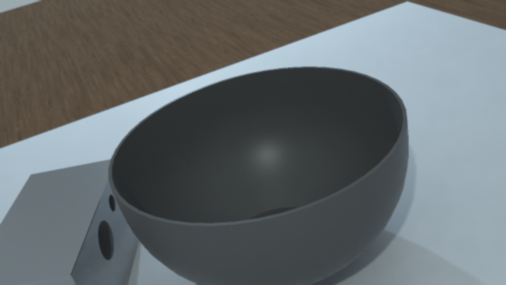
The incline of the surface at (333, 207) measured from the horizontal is 89 deg.
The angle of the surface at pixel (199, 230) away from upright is 1 deg.
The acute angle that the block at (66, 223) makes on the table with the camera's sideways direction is 90 deg.
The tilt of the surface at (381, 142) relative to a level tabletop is 68 deg.
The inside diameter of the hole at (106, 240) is 3 centimetres.
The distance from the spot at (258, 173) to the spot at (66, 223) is 16 centimetres.
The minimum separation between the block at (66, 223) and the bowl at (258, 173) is 2 centimetres.
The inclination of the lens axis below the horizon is 29 deg.
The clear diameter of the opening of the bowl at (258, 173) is 19 centimetres.
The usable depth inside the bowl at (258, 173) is 10 centimetres.
